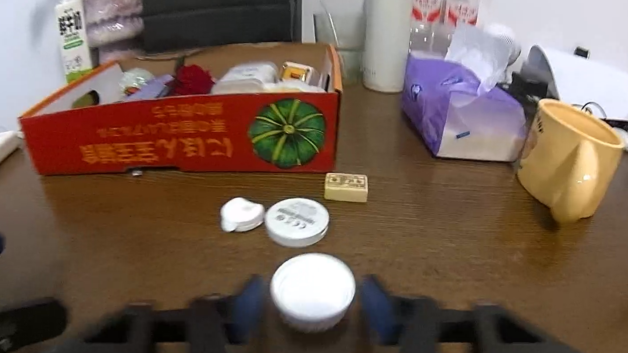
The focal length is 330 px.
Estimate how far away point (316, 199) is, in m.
0.247
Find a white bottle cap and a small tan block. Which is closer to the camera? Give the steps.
White bottle cap: at (296, 222), depth ~ 21.2 cm
Small tan block: at (341, 186), depth ~ 24.1 cm
Comparison: 21.2 < 24.1
Closer: white bottle cap
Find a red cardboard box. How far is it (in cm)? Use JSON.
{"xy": [254, 131], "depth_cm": 25.1}
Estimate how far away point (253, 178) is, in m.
0.270
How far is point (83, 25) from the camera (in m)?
0.457
